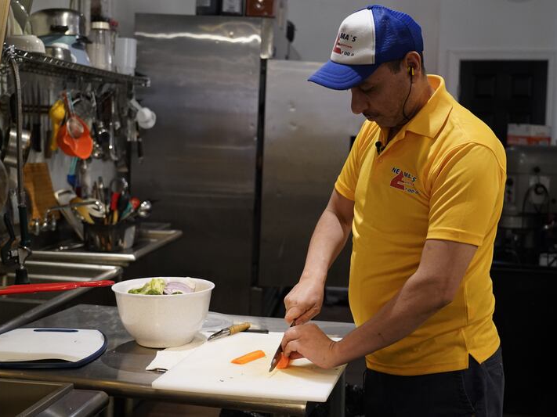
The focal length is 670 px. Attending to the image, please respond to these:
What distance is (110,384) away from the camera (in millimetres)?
1238

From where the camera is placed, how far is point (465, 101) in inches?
235

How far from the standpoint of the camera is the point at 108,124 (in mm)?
3178

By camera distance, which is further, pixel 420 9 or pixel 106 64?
pixel 420 9

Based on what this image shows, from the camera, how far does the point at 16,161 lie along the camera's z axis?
2.32 meters

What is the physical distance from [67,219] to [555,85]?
446cm

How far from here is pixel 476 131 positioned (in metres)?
1.31

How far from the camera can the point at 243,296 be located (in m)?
3.76

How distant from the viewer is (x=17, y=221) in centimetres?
249

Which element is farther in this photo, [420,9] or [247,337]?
[420,9]

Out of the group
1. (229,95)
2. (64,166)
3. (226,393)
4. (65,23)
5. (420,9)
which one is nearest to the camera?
(226,393)

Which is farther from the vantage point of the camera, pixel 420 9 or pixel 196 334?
pixel 420 9

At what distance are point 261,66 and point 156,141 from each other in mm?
715

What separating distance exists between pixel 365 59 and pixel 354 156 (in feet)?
1.20

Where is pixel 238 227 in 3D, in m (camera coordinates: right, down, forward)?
(-0.22, 0.10, 3.75)

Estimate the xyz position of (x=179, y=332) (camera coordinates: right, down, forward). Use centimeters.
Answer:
(-21, 26, 141)

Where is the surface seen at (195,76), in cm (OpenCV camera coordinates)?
(-45, -72, 368)

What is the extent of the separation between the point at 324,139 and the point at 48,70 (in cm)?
164

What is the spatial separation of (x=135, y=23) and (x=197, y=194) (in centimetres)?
100

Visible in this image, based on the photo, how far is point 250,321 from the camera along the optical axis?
1.66 m

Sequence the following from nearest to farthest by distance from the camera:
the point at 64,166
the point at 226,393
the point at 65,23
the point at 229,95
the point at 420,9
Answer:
the point at 226,393, the point at 65,23, the point at 64,166, the point at 229,95, the point at 420,9

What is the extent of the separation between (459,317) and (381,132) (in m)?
0.44

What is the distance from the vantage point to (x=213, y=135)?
12.2 ft
